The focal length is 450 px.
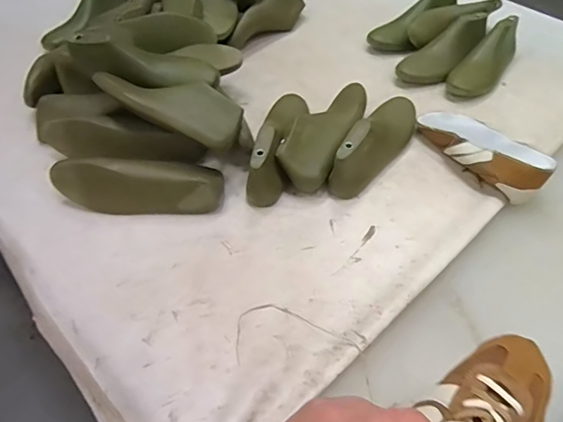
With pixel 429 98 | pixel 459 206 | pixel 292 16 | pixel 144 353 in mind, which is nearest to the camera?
pixel 144 353

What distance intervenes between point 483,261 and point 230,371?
1.335 ft

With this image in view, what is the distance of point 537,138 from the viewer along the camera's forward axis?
32.94 inches

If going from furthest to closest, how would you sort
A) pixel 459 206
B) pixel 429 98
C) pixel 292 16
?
pixel 292 16, pixel 429 98, pixel 459 206

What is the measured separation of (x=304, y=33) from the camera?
3.782 feet

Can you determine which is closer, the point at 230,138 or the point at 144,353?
the point at 144,353

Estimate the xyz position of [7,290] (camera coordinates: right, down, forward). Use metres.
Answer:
(-0.875, 0.255, 1.495)

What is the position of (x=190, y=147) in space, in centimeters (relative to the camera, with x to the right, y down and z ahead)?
(-16.8, -11.8, 85.2)

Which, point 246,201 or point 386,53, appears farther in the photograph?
point 386,53

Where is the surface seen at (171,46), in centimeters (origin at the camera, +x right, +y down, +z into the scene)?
(-21.6, -32.5, 91.1)

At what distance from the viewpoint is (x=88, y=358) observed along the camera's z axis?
612 mm

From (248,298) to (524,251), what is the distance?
435 millimetres

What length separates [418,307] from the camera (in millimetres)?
626

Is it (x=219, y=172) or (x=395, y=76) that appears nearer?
(x=219, y=172)

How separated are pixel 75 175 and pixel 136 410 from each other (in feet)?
1.248

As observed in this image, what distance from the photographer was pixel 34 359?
4.552ft

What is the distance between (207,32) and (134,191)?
0.387 m

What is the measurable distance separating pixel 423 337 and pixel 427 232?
0.591 feet

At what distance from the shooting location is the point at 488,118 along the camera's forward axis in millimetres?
893

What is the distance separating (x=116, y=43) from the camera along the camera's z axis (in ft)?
2.660

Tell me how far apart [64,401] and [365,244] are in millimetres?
1093

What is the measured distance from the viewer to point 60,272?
0.686m

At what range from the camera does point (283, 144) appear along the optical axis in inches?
30.14
